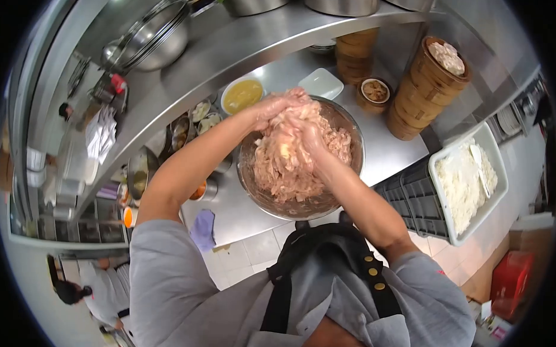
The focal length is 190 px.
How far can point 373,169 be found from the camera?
621mm

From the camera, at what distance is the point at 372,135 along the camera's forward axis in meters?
0.621

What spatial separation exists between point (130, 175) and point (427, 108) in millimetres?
1025

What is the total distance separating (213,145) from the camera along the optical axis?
292 millimetres

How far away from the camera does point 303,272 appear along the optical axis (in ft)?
0.903

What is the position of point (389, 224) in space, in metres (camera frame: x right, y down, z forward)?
(0.207, 0.095, 0.290)

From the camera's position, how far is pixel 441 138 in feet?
1.532

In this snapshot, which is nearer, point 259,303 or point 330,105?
point 259,303

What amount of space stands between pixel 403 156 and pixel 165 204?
726 millimetres

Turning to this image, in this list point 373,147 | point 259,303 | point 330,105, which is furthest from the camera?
point 373,147

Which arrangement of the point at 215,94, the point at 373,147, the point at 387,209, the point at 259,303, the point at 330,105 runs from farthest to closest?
the point at 215,94
the point at 373,147
the point at 330,105
the point at 387,209
the point at 259,303

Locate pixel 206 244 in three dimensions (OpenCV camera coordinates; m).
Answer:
(-0.280, 0.281, 0.655)

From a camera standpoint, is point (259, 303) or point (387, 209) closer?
point (259, 303)

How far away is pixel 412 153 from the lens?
0.556 meters

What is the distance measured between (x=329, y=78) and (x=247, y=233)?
2.255 ft

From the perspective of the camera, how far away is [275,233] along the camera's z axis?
4.922 feet

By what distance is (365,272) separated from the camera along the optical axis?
237 mm

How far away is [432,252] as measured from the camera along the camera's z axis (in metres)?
1.052

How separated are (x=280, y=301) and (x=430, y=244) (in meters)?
1.657

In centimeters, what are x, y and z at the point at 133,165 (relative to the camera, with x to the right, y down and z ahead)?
(-56.5, -2.7, 56.1)

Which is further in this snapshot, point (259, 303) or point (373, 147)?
point (373, 147)

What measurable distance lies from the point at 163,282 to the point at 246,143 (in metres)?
0.492

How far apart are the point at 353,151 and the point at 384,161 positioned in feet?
0.551
